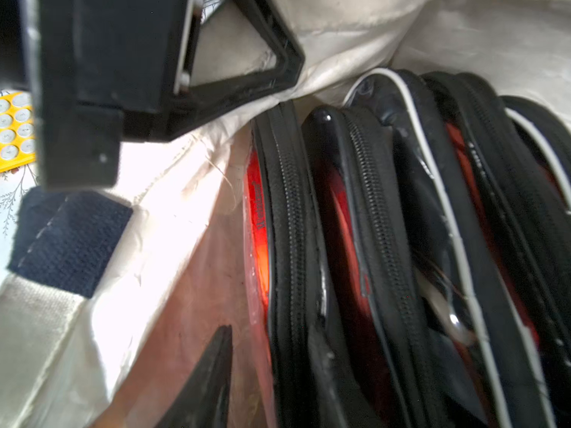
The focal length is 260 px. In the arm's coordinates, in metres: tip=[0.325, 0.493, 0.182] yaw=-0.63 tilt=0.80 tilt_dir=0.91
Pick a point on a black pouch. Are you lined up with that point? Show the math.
Black pouch: pixel (310, 392)
Spot straight below the gripper: (275, 342)
Gap right in the picture ~ 0.012 m
Gap up in the picture ~ -0.013 m
Picture right, in the arm's axes = (cos(yaw), sin(yaw)) = (cos(-0.63), sin(-0.63)) = (0.808, -0.589)
Picture up, in the arm's axes = (-sin(yaw), cos(yaw)) = (0.589, 0.808)
Move = gap right * picture right + gap up * picture up = 0.012 * (0.808, -0.589) + (-0.013) * (0.589, 0.808) = (0.002, -0.018) m
Target = tip + move = (0.325, 0.493) + (0.002, -0.018) = (0.327, 0.475) m
Length of the move = sqrt(0.002**2 + (-0.018)**2) = 0.018 m
Lined up (within 0.02 m)? 0.018 < 0.02, so yes
